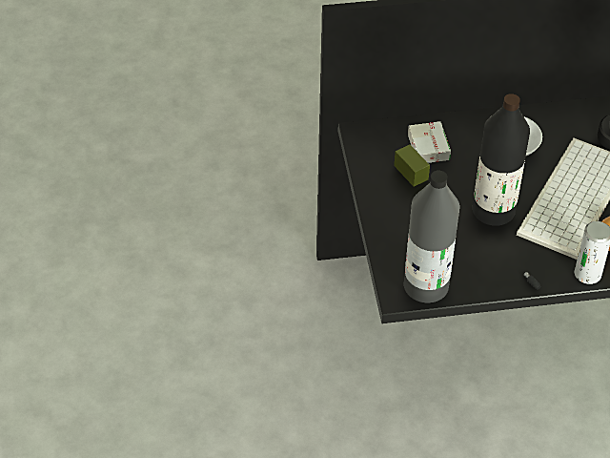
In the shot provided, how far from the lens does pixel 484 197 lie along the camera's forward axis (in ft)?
9.288

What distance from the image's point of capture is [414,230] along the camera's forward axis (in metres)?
2.620

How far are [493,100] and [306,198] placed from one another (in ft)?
2.269

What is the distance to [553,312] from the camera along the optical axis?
11.725 ft

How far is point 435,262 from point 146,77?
169.2 centimetres

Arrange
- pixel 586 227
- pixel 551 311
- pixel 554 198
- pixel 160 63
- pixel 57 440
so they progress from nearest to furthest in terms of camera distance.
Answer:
pixel 586 227, pixel 554 198, pixel 57 440, pixel 551 311, pixel 160 63

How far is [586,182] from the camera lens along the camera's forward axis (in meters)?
2.936

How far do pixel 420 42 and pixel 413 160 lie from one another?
1.146 feet

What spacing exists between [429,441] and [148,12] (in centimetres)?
168.7

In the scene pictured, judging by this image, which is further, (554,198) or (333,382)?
(333,382)

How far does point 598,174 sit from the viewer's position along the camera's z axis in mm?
2956

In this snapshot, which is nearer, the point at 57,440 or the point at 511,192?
the point at 511,192

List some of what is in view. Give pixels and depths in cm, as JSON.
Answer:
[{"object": "box", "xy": [430, 141], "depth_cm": 299.3}, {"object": "bottle", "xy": [501, 164], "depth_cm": 274.5}]

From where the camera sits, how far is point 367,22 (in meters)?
3.083

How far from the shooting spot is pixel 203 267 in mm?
3658

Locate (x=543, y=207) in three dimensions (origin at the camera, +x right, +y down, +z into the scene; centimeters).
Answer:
(48.4, -4.3, 289.1)

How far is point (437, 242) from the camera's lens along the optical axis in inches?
102.95

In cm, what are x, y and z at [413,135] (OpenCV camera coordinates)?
(22.8, -19.6, 300.3)
